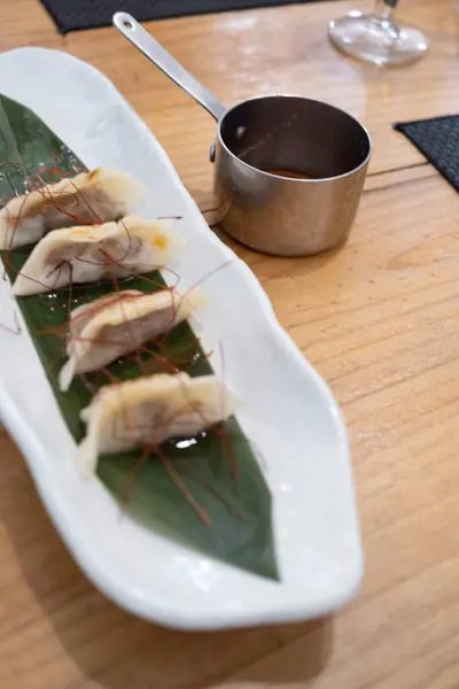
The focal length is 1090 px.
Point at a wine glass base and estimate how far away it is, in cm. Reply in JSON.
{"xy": [376, 39], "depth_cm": 71.9}
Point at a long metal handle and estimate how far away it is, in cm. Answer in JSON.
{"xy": [166, 63], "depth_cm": 55.1}
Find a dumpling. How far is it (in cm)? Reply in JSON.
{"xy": [96, 254], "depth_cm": 48.7}
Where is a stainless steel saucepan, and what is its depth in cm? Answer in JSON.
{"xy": [277, 162], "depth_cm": 57.0}
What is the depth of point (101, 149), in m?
0.547
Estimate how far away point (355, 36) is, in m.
0.715
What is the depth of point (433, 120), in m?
0.634
